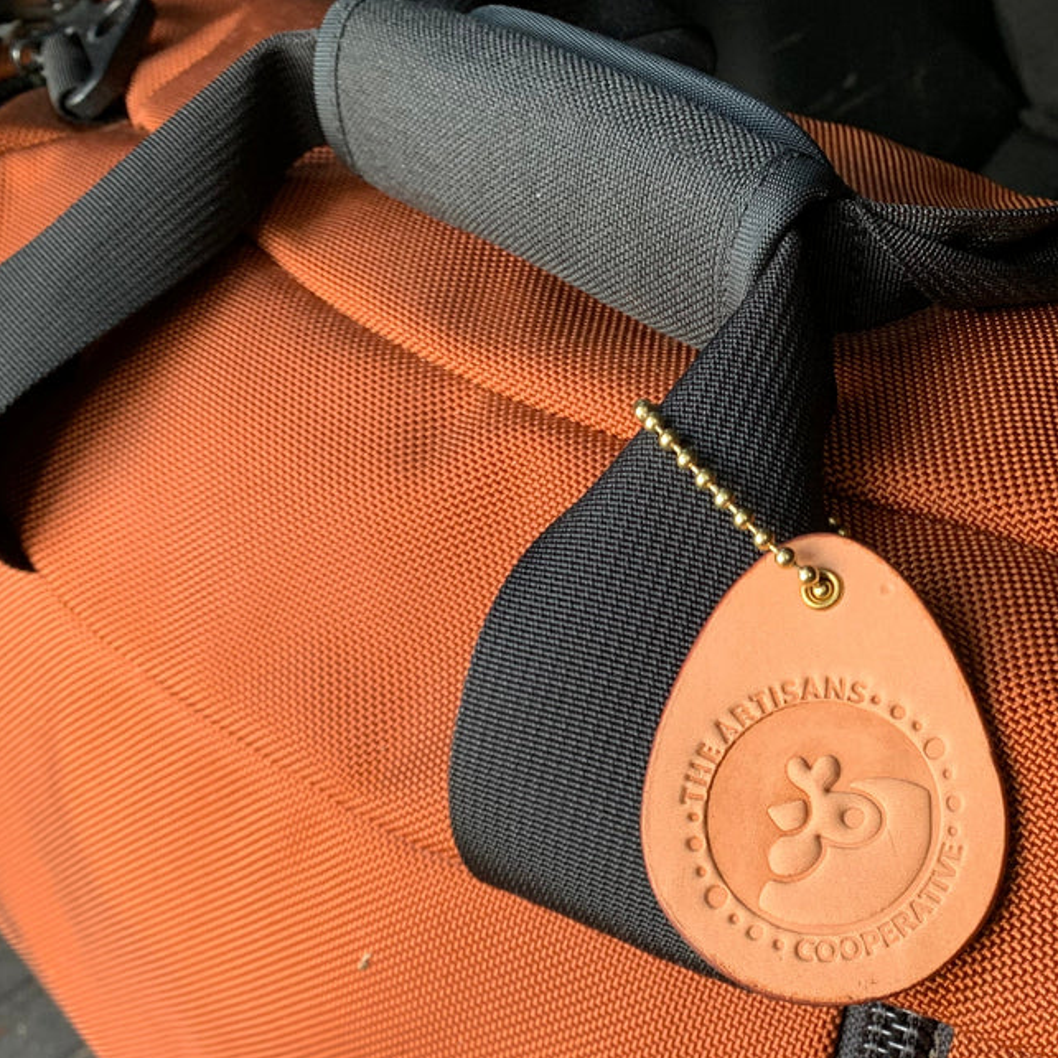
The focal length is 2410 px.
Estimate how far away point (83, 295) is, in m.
0.482
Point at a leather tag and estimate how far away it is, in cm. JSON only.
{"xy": [824, 788], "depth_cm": 39.4}
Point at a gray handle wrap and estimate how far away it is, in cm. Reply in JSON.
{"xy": [567, 152], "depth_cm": 45.0}
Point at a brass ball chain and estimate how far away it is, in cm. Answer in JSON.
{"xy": [740, 518], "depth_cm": 40.1}
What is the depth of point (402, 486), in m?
0.452
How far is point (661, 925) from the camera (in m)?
0.401
